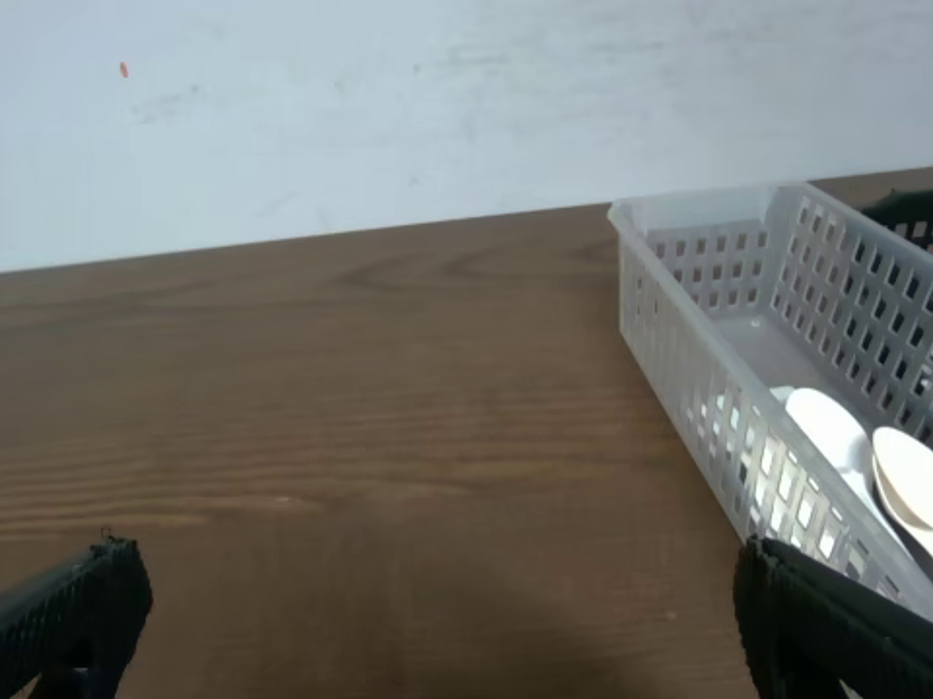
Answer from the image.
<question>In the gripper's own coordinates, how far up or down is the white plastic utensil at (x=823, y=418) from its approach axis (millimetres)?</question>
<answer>The gripper should go 101 mm down.</answer>
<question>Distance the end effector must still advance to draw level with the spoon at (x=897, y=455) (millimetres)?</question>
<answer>I'd say 167 mm.</answer>
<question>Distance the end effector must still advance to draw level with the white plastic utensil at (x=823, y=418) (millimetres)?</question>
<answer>I'd say 204 mm.</answer>
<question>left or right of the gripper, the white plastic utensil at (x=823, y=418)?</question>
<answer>Going by the photo, right.</answer>
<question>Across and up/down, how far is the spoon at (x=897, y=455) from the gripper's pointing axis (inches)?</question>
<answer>Shift 8.4 in to the right and 3.9 in down.</answer>
